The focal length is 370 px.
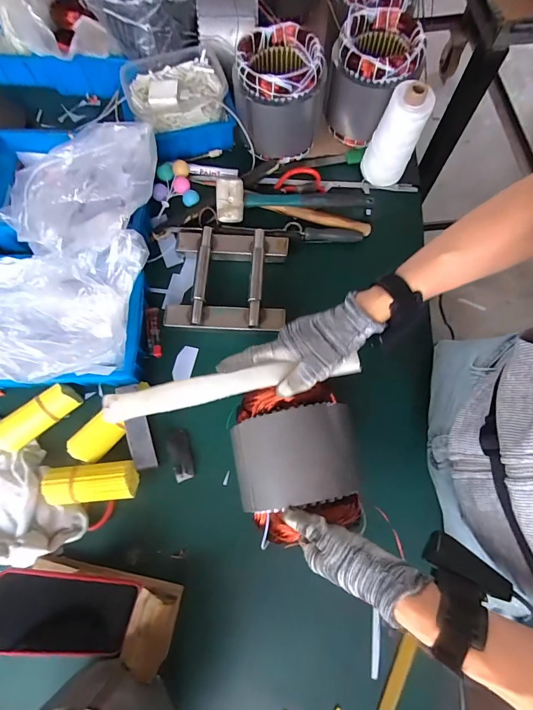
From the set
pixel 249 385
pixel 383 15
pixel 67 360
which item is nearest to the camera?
pixel 249 385

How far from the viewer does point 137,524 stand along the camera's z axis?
52.3cm

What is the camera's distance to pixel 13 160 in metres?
0.63

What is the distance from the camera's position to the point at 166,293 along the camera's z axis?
0.63 metres

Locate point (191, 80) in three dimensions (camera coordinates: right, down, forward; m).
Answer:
(-0.131, -0.476, 0.633)

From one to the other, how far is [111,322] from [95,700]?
411 mm

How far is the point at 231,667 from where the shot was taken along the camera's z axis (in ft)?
1.56

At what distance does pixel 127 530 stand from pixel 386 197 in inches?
27.42

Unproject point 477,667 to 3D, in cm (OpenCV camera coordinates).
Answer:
(15.8, 23.4, 27.3)

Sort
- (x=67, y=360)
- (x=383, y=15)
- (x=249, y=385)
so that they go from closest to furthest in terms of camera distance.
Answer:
(x=249, y=385), (x=67, y=360), (x=383, y=15)

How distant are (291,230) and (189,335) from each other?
26.2cm

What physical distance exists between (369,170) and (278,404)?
1.639 ft

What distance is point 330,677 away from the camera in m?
0.47

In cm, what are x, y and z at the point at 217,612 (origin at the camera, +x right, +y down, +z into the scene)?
(-6.7, 35.2, 50.0)

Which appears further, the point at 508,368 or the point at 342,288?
the point at 342,288

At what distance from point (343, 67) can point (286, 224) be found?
0.872ft

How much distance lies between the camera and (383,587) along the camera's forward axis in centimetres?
31.1

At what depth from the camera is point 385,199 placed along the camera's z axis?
666 mm

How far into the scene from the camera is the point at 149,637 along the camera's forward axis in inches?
17.31

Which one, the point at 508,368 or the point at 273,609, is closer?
the point at 508,368

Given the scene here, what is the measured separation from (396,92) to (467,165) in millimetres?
1342

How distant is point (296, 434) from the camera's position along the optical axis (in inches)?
16.43

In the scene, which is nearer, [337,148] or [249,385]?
[249,385]
